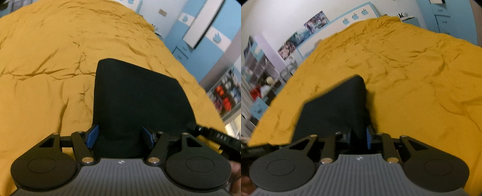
Along the camera's viewing axis, point (410,10) is 130.2 cm out.
Relative to the camera, the bedspread @ (414,75) sits at a depth of 22.2 cm.
From where the picture was taken, point (404,20) is about 112.0 cm away.
The depth of point (356,13) is 135.0 cm.
Point (435,62) appears at a camera distance of 20.7 cm.
The z-distance from the camera to point (267,84) is 185.0 cm.
